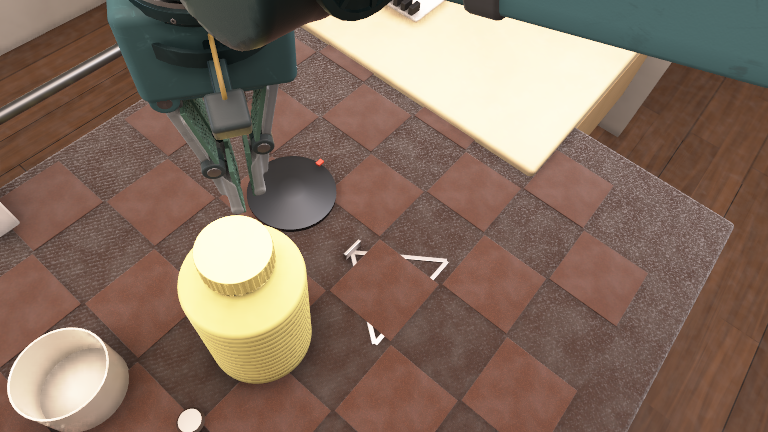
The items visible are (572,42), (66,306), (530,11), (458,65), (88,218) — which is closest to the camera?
(530,11)

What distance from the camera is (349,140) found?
1.159 m

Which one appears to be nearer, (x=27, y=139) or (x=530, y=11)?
(x=530, y=11)

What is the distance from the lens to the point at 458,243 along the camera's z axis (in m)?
1.045

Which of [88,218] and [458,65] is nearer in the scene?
[88,218]

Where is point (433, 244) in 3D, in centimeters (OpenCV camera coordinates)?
(9.8, 5.6, 103.9)

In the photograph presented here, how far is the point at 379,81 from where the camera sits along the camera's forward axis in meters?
1.262

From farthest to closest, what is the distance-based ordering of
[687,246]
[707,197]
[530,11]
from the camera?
1. [707,197]
2. [687,246]
3. [530,11]

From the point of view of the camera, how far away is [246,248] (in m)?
0.645

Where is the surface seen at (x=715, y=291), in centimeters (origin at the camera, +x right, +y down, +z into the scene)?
(117.9, 26.8, 186.4)

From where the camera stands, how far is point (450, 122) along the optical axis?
3.943ft

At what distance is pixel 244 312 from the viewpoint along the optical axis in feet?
2.182

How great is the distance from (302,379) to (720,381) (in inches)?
58.64

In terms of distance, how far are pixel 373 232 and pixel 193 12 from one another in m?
0.822

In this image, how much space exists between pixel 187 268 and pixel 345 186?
45.0 centimetres

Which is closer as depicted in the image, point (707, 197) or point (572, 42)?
point (572, 42)

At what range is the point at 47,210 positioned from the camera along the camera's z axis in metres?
1.002

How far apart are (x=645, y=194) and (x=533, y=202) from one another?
25.9 centimetres

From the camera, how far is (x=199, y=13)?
227 mm

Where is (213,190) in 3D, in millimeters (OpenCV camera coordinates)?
(-345, -52, 1061)

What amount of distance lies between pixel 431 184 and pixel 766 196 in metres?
1.754

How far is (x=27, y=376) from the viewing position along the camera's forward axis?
0.797 meters

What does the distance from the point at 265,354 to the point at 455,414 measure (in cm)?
34.1
